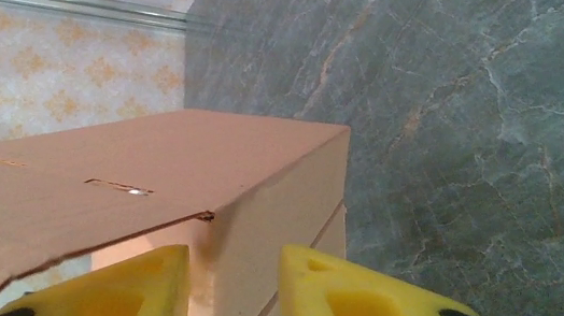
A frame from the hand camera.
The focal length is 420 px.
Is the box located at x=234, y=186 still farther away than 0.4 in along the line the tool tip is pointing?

yes

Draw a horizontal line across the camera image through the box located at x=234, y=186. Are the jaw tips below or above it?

below

